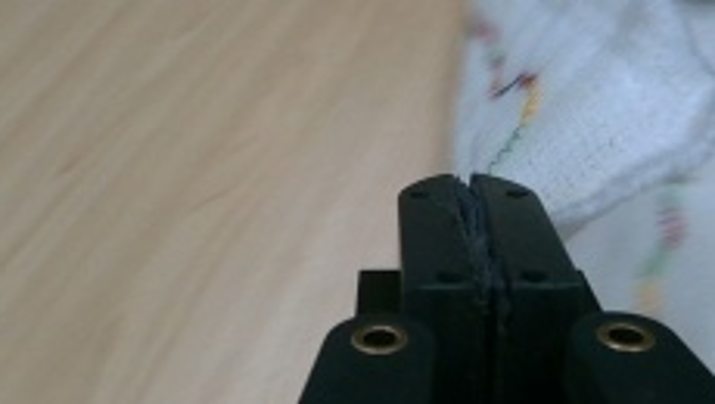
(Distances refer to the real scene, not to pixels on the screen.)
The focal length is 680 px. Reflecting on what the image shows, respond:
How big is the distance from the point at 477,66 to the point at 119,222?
0.449 feet

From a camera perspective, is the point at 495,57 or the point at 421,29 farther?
the point at 421,29

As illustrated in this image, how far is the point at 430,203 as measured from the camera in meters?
0.113

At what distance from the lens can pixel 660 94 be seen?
0.701ft

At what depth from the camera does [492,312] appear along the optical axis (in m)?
0.086

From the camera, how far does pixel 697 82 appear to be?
0.212 metres

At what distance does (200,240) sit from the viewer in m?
0.229

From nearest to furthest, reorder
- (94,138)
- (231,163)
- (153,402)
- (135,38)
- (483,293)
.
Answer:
(483,293) → (153,402) → (231,163) → (94,138) → (135,38)

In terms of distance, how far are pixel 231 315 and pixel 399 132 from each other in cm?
8.3

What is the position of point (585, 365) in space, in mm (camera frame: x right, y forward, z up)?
(25, 70, -18)

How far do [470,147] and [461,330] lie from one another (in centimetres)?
14.2

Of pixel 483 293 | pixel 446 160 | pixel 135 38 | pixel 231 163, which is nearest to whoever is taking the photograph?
pixel 483 293

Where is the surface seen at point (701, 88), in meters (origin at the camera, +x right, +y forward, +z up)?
(0.111, 0.211, 0.037)

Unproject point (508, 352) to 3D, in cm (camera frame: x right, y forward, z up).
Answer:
(1.9, 8.3, -1.9)

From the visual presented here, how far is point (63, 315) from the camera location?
0.743 feet

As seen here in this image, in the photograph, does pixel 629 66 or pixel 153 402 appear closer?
pixel 153 402

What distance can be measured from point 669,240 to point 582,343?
129 mm

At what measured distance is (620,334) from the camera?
0.076 meters

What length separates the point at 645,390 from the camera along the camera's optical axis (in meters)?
0.065

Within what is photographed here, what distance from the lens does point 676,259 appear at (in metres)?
0.182

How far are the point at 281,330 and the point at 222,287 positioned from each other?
0.089 ft

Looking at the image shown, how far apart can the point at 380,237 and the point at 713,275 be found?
0.319 feet

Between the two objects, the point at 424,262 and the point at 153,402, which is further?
the point at 153,402
